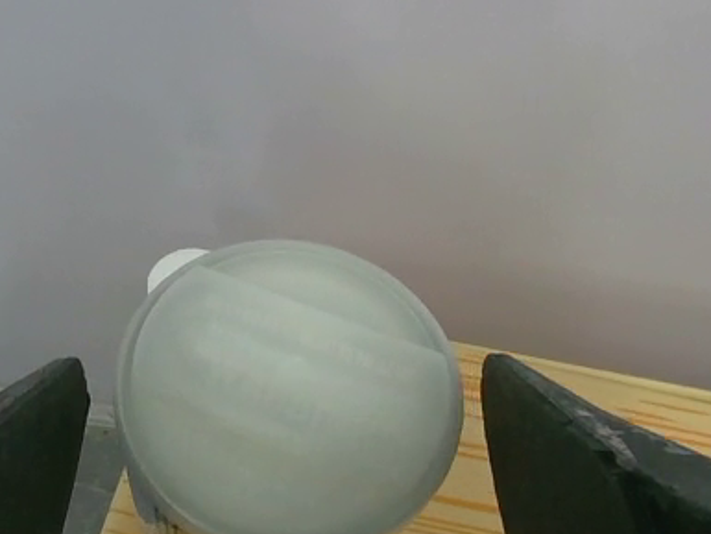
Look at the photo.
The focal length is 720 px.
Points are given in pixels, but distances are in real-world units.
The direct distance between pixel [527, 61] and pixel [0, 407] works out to 24 centimeters.
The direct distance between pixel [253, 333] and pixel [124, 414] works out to 3 centimeters.
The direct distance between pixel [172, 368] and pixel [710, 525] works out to 9 centimeters.
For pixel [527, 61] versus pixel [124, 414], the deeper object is pixel [527, 61].
